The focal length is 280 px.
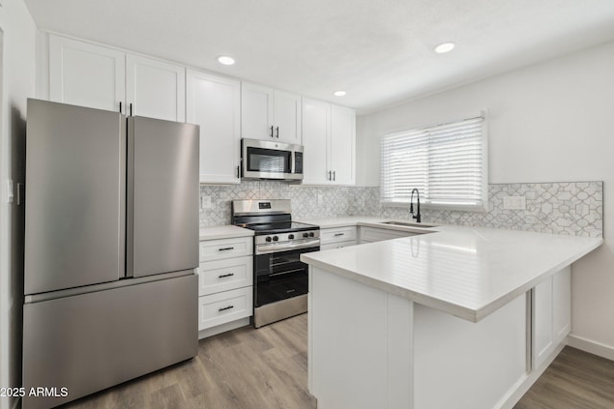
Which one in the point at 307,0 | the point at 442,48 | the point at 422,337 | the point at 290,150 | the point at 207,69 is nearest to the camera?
the point at 422,337

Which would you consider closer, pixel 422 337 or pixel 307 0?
pixel 422 337

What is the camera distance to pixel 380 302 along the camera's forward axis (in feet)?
3.55

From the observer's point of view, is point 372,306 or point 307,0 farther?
point 307,0

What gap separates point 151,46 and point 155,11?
491 mm

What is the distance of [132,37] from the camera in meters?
2.01

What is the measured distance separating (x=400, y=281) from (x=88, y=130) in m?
1.88

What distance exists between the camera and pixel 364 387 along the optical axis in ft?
3.76

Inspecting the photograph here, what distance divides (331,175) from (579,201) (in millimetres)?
2303

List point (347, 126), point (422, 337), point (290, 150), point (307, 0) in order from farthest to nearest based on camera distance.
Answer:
point (347, 126) → point (290, 150) → point (307, 0) → point (422, 337)

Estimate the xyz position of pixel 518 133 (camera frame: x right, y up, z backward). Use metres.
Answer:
(1.92, 0.64, -2.50)

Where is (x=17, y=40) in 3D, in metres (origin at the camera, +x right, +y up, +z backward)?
(-1.61, 0.92, -1.54)

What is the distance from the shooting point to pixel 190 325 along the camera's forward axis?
2.01 meters

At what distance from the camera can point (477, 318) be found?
776 millimetres

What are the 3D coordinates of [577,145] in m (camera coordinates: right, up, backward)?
(2.15, 0.47, -2.18)

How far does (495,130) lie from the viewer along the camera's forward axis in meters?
2.64

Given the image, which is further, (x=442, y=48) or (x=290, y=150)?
(x=290, y=150)

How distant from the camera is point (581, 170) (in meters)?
2.16

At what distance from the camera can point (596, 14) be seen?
5.72 ft

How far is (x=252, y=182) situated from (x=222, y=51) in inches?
52.8

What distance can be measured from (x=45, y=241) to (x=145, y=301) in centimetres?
65

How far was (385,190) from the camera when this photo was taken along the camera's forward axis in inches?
146

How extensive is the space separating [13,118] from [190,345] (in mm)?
1750
